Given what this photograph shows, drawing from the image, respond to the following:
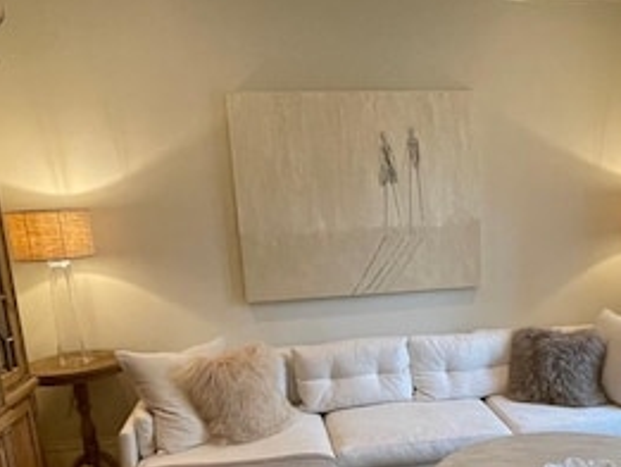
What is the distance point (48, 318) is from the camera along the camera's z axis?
3673 mm

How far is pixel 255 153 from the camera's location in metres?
3.68

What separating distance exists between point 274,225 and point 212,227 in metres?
0.34

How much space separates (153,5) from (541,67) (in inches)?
84.7

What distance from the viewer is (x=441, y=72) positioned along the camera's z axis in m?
3.80

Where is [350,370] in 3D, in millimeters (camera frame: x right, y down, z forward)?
(237, 766, 3411)

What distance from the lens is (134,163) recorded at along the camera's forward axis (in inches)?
146

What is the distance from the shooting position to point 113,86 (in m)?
3.69

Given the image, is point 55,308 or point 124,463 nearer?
point 124,463

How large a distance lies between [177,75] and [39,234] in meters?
1.10

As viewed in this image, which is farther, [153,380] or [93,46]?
[93,46]

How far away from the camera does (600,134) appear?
3832 mm

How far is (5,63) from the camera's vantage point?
3652 mm

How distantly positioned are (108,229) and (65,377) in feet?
2.90

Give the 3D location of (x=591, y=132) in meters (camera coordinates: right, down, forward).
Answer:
(1.75, -0.61, 3.84)

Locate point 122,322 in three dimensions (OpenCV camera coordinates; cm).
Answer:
(-102, 54, 372)

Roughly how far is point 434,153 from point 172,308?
1.74 m

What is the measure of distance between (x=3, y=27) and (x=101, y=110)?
553 millimetres

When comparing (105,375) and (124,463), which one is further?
(105,375)

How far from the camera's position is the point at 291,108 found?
3.68 m

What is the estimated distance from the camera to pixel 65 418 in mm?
3717
